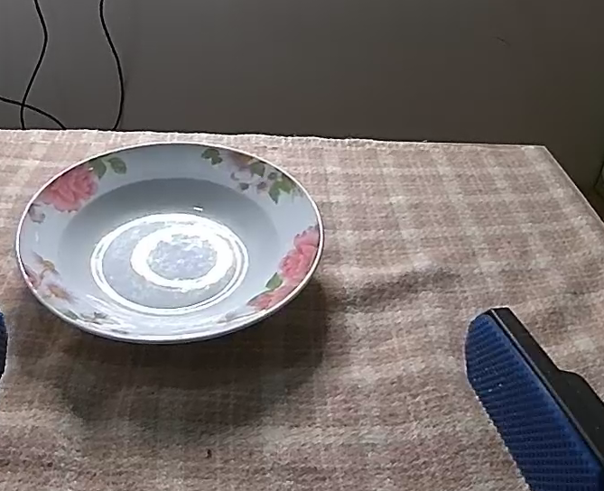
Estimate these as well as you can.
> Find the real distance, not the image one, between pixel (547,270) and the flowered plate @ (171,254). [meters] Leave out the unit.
0.253
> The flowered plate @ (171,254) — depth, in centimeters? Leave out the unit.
33.9
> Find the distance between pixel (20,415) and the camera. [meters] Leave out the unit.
0.236
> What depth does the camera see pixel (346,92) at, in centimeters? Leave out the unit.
75.2
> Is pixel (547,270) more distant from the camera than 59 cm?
No.
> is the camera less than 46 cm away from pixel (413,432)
Yes.
